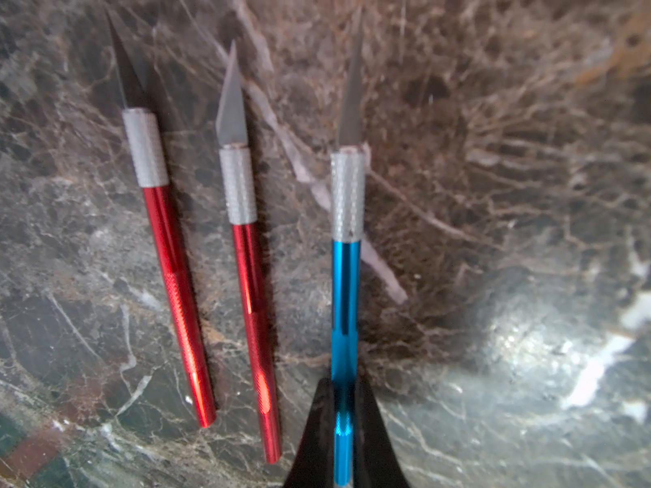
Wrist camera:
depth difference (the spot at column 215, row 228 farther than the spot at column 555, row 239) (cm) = 3.1
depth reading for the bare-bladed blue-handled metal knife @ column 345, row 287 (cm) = 7.8
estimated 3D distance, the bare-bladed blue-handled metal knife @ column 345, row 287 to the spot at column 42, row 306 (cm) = 15.5
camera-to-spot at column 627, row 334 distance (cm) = 6.5
